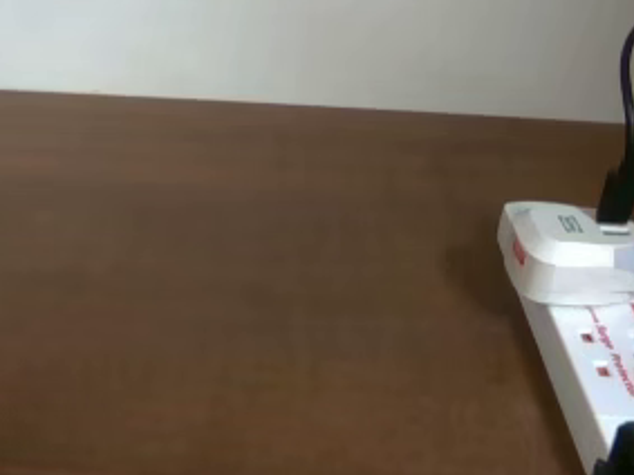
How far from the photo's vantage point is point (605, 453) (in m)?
0.300

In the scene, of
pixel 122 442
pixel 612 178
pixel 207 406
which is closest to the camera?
pixel 122 442

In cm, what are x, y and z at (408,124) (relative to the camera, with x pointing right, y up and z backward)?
(7.5, 9.4, -60.6)

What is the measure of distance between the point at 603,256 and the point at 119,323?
0.785ft

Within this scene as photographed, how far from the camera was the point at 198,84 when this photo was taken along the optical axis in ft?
2.002

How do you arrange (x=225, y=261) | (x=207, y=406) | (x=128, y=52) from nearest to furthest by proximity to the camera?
(x=207, y=406) < (x=225, y=261) < (x=128, y=52)

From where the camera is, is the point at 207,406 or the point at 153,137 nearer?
the point at 207,406

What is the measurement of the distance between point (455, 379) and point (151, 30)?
38.6 centimetres

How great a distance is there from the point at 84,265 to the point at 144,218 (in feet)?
0.194

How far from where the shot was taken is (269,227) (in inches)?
17.99

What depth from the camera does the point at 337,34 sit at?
1.937 ft

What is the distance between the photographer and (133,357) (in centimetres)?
34.9

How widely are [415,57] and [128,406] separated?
396mm

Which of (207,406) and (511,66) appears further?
(511,66)

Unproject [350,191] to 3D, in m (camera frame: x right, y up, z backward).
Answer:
(0.022, 0.032, -0.502)

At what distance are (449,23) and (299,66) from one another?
0.127 m

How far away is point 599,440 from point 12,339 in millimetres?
267

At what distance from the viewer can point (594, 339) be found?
0.349 metres

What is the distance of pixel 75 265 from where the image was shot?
15.95 inches

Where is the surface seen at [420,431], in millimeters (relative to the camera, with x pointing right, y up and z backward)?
(44, -84, -328)

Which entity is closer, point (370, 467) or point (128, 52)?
point (370, 467)

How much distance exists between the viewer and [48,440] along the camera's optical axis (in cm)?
30.2

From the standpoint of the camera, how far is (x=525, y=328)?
39.5 cm
